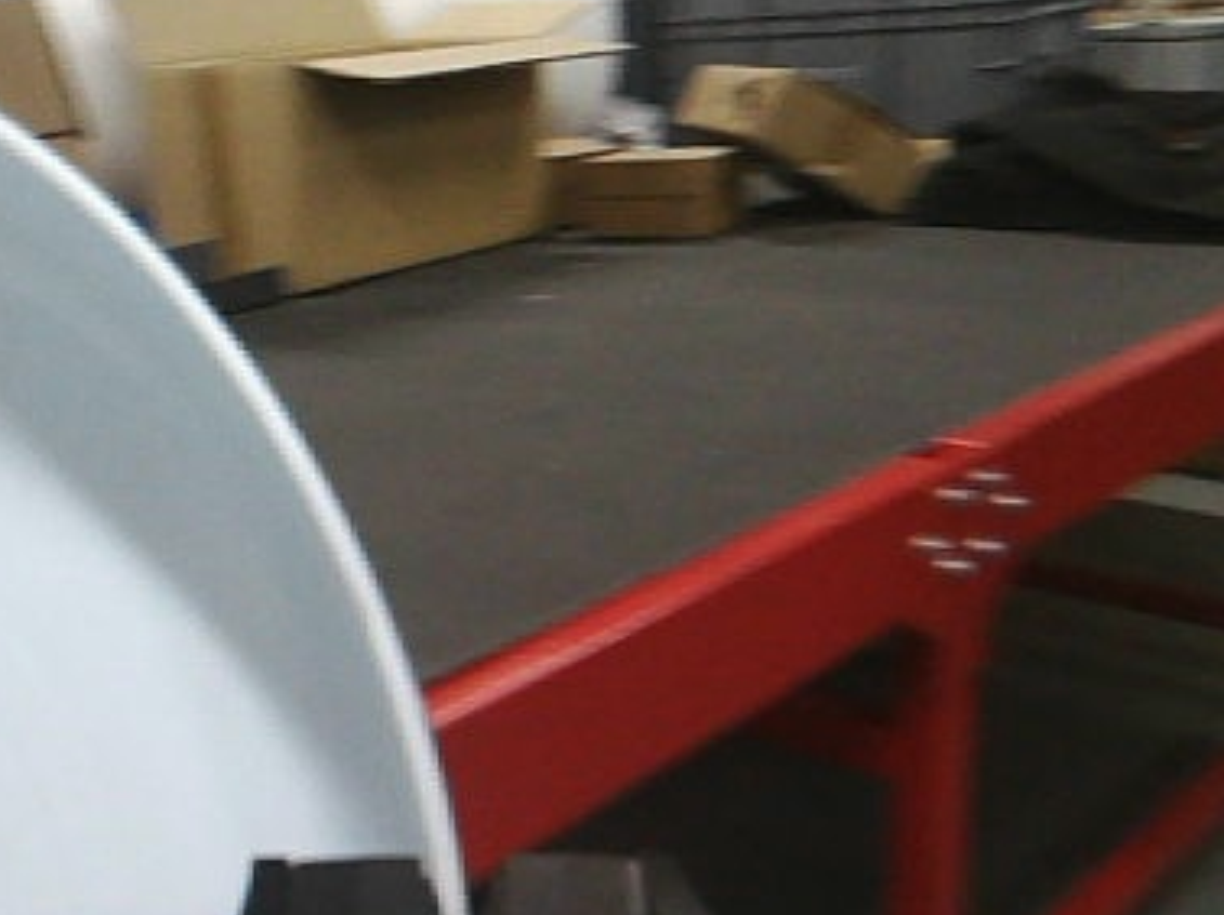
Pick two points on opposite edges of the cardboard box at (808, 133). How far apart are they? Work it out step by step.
Actual size ≈ 10.7 cm
Edge pixels: (794, 165), (830, 85)
Size in pixels = sqrt((830 - 794)^2 + (165 - 85)^2) = 88 px
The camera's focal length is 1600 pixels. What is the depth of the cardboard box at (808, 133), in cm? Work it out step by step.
Depth = focal length * actual size / size in pixels = 1600 * 10.7 / 88 = 194.5 cm
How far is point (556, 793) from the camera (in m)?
0.861
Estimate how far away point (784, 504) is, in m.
1.040
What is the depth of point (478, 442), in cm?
123.8
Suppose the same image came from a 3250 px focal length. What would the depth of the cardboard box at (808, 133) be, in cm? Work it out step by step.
Depth = focal length * actual size / size in pixels = 3250 * 10.7 / 88 = 395.2 cm
